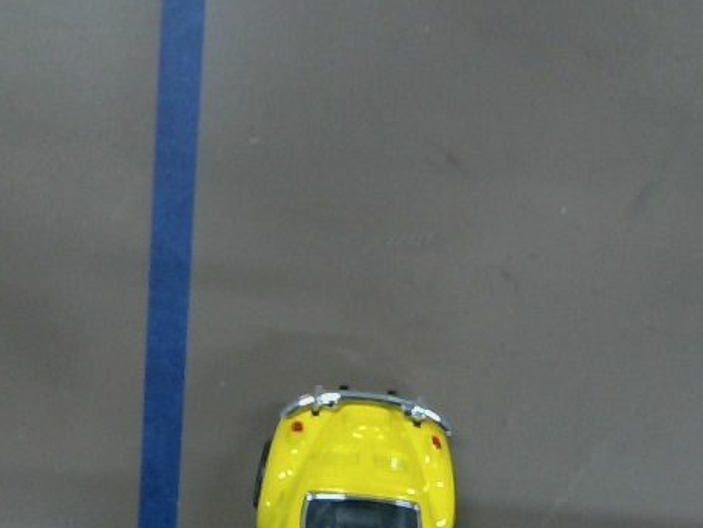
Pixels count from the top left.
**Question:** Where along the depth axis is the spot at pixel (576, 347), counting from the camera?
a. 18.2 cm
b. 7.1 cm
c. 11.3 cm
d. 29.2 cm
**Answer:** a

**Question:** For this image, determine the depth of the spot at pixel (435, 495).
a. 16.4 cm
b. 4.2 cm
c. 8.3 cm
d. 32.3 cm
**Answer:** a

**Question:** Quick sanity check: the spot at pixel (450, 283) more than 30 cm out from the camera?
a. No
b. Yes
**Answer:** a

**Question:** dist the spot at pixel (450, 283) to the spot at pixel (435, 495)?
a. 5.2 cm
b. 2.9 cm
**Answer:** a

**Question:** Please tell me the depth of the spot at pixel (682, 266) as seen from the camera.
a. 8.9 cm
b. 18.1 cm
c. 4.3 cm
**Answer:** b

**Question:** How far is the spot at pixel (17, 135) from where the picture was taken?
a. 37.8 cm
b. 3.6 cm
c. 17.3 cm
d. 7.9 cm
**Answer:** c

